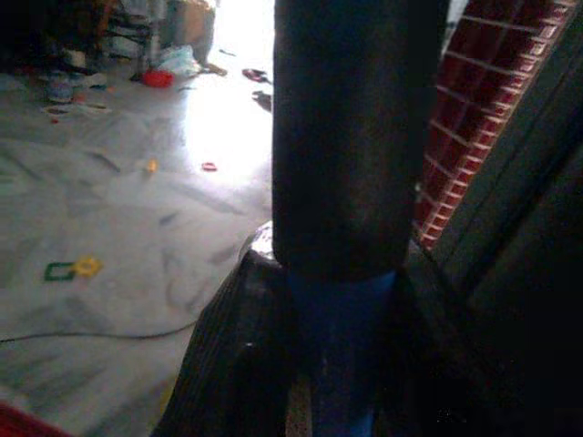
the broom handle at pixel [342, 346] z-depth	0.068 metres
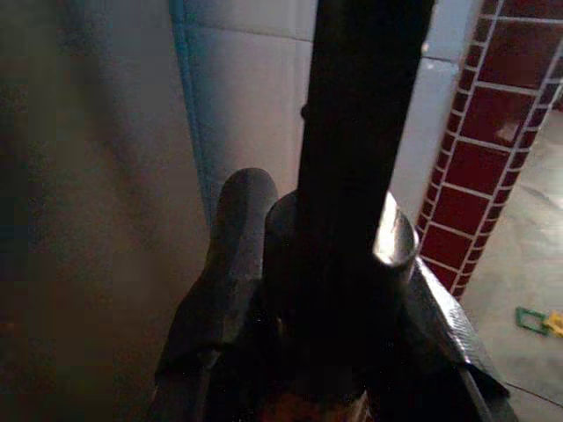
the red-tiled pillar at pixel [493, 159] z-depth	0.314 metres
